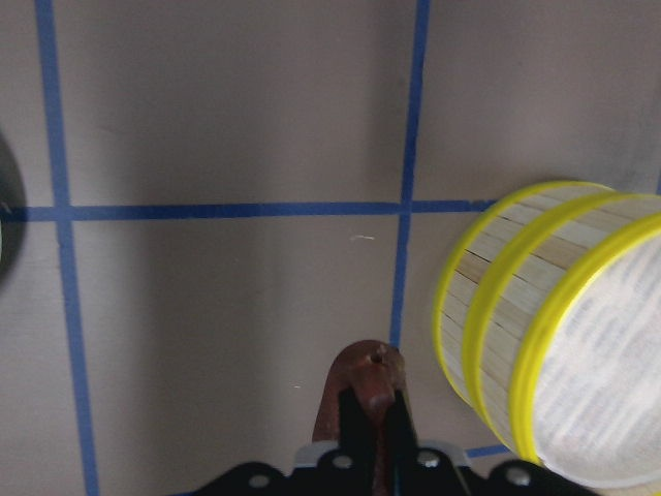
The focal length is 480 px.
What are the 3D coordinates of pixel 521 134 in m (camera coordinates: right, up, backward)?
(0.148, 0.089, -0.379)

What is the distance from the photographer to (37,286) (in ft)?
1.056

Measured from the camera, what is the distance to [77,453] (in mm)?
360

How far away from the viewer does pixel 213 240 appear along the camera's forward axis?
1.124ft

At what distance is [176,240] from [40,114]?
0.371ft

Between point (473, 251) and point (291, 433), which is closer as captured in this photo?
point (473, 251)

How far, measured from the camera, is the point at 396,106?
0.349 m

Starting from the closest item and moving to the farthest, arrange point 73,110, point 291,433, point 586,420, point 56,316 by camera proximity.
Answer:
point 73,110 < point 56,316 < point 586,420 < point 291,433

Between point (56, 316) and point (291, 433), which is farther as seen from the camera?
point (291, 433)

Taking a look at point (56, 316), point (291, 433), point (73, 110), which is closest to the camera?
point (73, 110)

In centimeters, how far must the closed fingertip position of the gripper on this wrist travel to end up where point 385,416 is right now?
2.1

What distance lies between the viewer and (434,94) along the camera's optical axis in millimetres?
354

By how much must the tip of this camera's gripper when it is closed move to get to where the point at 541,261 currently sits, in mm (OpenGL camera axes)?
(120, 49, -144)

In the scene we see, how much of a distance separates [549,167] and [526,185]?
0.082 feet

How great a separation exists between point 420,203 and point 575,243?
117mm

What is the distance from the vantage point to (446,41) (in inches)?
13.63

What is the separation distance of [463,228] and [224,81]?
213 mm

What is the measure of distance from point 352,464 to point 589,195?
0.302m

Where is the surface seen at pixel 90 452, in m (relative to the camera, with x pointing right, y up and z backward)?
(-0.186, -0.156, -0.362)

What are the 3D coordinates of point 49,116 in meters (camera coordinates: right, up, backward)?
(-0.179, 0.082, -0.298)

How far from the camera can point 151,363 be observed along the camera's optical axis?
35.5 centimetres

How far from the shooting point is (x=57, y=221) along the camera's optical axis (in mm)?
314

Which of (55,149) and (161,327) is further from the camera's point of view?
(161,327)

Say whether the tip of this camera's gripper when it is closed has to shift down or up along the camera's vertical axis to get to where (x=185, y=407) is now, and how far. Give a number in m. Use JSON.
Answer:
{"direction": "down", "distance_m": 0.066}

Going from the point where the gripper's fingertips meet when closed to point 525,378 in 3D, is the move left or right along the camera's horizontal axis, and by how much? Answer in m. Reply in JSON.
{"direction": "right", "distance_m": 0.103}

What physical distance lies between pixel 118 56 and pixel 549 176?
33.3 cm

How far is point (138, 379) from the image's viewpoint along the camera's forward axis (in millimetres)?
356
